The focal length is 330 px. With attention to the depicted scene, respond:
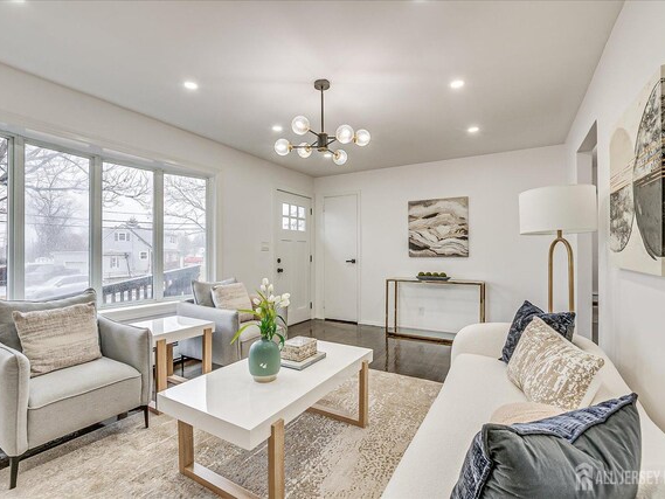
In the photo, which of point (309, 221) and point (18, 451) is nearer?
point (18, 451)

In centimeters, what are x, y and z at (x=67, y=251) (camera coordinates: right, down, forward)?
(-228, 2, 281)

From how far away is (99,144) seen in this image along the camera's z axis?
2.80 m

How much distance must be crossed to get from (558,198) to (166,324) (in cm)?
302

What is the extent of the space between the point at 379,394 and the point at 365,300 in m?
2.59

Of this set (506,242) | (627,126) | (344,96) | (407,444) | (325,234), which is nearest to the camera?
(627,126)

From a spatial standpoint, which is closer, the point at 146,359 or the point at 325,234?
the point at 146,359

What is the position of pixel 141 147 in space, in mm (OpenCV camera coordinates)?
(-1812, -965, 3124)

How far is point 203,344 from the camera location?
2818 millimetres

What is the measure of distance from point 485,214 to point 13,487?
4789 millimetres

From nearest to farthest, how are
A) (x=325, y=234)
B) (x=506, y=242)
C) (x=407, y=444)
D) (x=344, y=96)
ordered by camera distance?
(x=407, y=444) → (x=344, y=96) → (x=506, y=242) → (x=325, y=234)

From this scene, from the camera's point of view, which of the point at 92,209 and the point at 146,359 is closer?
the point at 146,359

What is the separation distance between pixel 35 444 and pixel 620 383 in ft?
8.86

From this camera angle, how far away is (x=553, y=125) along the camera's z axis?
3.41 meters

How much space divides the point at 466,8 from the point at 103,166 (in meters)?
3.17

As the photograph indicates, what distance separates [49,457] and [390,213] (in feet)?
14.3

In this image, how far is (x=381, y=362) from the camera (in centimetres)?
344

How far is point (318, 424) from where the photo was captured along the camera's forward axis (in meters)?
2.19

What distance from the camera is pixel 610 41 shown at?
2.00m

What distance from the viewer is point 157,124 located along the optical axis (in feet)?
10.7

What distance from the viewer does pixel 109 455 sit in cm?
184

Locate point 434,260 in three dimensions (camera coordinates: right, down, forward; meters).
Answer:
(1.42, 0.15, 4.70)

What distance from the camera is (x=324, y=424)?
2.19 m
